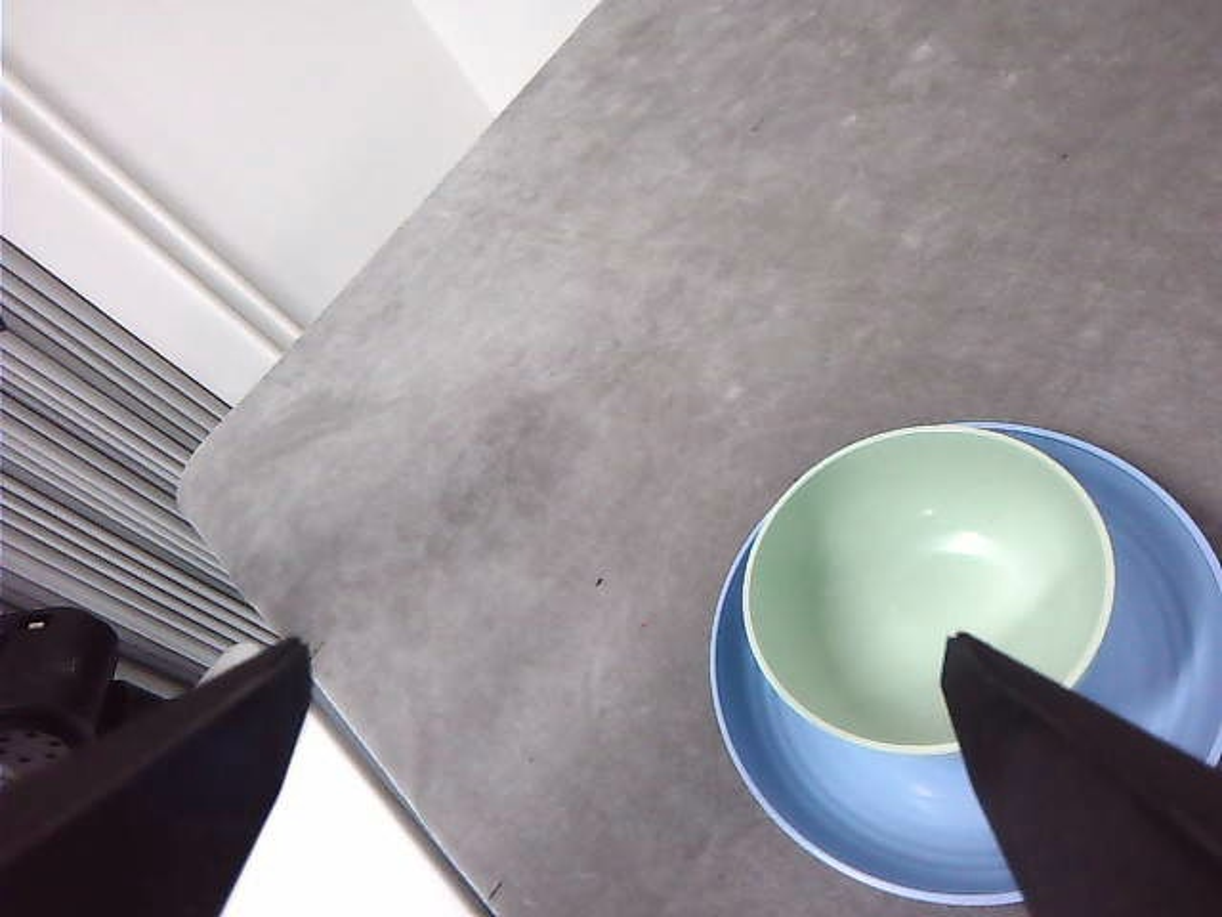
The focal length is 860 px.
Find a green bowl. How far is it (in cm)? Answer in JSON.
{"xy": [930, 533], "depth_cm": 37.4}
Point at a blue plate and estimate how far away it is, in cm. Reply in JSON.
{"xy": [898, 822], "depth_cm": 33.0}
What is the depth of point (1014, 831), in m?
0.104
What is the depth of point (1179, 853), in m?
0.077
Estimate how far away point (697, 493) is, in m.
0.468
